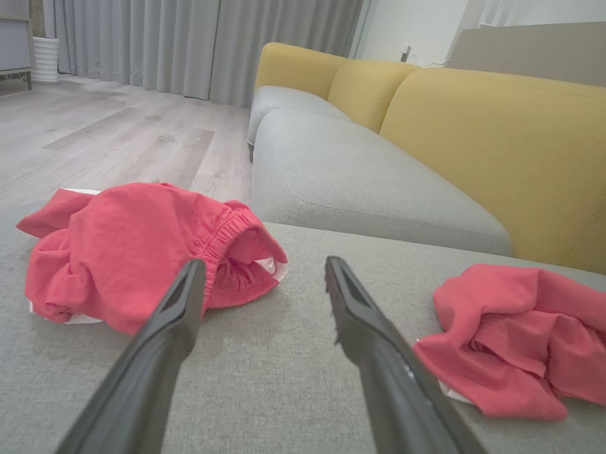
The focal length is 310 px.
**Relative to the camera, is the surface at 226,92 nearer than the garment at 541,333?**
no

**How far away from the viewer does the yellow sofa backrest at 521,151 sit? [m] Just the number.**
0.841

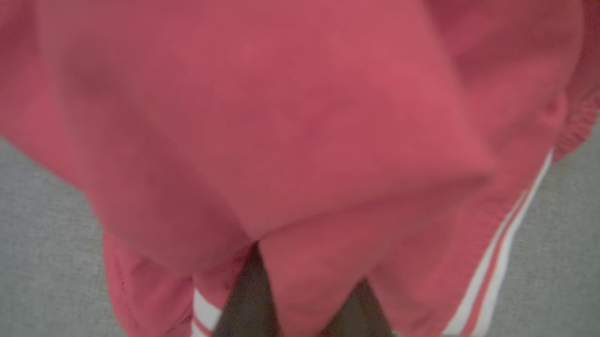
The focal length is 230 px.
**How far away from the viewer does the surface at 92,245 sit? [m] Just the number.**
0.101

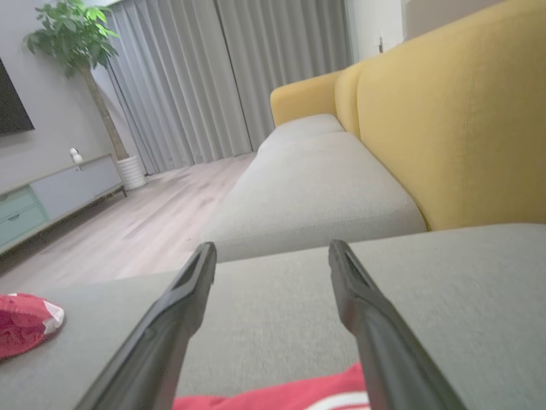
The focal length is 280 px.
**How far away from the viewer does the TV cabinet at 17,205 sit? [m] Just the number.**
1.939

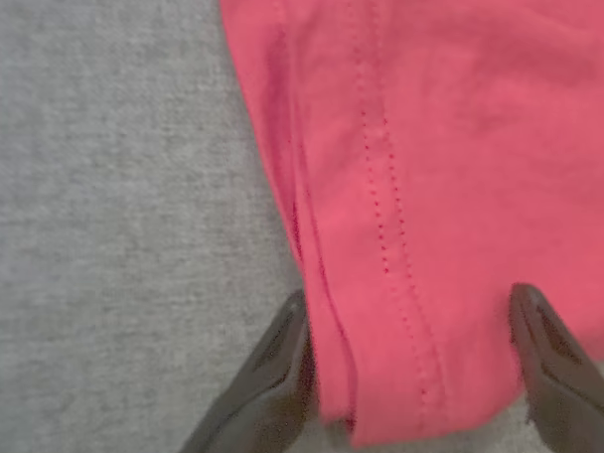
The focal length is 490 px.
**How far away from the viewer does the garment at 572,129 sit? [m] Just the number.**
0.113

